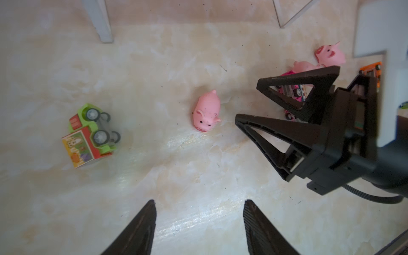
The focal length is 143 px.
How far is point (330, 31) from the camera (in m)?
0.30
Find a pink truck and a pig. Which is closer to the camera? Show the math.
Pink truck: pixel (293, 92), depth ≈ 21.8 cm
Pig: pixel (206, 111), depth ≈ 17.2 cm
Depths: 17.2 < 21.8
Closer to the camera: pig
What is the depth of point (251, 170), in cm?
20.9
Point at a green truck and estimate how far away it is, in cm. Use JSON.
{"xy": [89, 136], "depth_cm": 13.2}
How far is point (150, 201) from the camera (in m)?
0.09
